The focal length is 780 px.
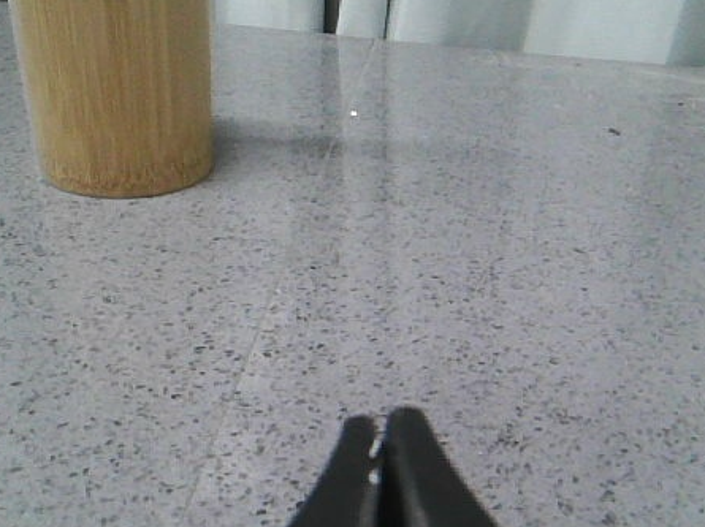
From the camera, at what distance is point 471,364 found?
256 mm

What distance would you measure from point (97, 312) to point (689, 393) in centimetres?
19.8

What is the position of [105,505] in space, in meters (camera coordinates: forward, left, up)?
(0.196, 0.061, -0.060)

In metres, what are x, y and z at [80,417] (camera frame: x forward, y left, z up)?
(0.224, 0.076, -0.043)

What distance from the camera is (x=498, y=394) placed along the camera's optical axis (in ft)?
0.794

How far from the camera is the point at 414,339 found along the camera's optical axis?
267 mm

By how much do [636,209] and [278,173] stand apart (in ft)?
0.578

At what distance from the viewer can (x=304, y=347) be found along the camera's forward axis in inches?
10.19

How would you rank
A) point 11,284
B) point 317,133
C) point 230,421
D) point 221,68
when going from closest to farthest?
point 230,421 → point 11,284 → point 317,133 → point 221,68

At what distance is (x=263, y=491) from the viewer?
0.664 ft

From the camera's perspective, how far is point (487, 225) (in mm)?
350

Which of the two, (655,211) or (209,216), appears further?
(655,211)

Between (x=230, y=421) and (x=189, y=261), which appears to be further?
(x=189, y=261)

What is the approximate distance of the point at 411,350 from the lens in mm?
261

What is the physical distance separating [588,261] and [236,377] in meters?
0.162

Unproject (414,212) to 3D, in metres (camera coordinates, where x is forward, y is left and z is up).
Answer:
(0.358, -0.029, 0.023)

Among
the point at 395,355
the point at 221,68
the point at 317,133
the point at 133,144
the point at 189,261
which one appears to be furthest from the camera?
the point at 221,68

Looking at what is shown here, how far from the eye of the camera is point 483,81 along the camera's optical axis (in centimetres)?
55.7

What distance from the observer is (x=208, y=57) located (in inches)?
14.01

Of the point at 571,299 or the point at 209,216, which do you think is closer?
the point at 571,299

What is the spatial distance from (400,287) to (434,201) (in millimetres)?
85

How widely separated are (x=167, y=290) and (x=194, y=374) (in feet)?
0.171

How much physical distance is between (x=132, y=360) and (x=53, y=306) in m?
0.044
